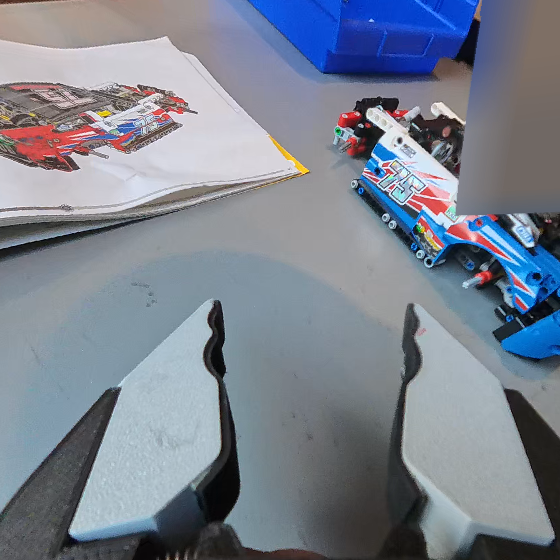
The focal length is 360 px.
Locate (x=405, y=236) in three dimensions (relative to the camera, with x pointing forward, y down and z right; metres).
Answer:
(0.268, -0.029, 0.094)

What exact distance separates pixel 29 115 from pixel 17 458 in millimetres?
208

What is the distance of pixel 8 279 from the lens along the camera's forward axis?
192 millimetres

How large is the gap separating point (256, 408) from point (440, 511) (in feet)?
0.40

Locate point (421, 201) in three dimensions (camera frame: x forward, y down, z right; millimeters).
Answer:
(260, -52, 102)

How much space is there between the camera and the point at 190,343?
0.11m

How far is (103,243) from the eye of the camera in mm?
219

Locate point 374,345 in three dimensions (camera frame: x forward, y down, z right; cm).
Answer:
(20.6, 4.0, 5.6)

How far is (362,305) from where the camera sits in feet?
0.74

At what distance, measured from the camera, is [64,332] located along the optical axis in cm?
17.9

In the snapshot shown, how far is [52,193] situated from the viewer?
212mm

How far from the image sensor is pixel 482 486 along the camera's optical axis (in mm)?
58

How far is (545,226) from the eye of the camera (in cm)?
21.3

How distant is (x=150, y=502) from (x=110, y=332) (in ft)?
0.44

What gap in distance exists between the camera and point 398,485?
0.07m
